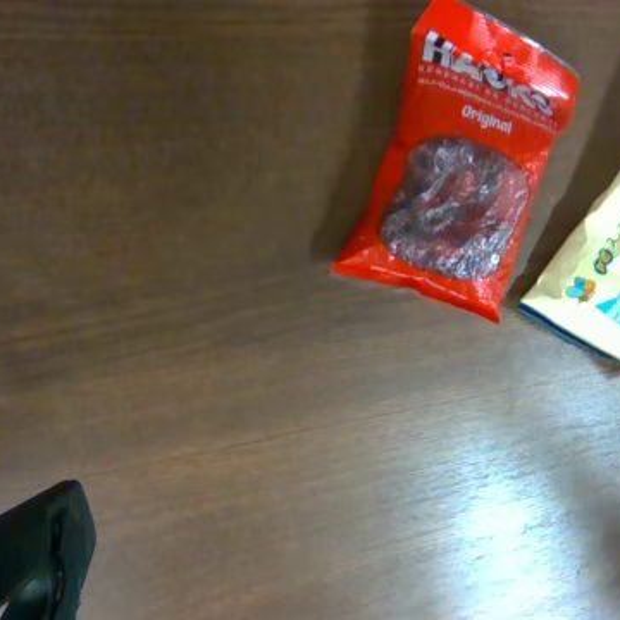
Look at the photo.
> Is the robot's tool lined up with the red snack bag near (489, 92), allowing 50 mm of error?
no
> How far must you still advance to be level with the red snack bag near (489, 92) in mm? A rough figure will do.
263 mm
